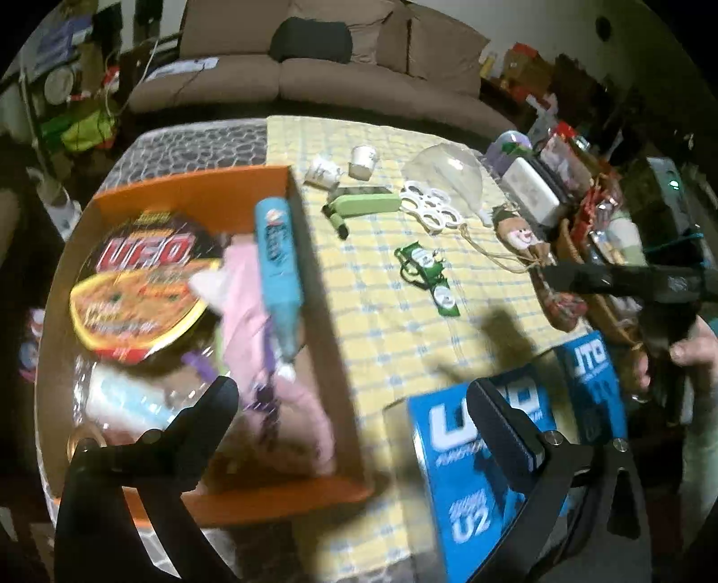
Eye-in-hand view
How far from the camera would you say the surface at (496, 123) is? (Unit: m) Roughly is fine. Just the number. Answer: 1.06
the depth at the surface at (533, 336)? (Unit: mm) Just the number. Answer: 347
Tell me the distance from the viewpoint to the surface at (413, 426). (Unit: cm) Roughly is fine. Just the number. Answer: 19
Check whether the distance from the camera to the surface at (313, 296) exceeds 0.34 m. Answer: No
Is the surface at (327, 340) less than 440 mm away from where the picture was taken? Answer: Yes
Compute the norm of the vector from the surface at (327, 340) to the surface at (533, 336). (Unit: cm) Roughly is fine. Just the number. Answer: 33
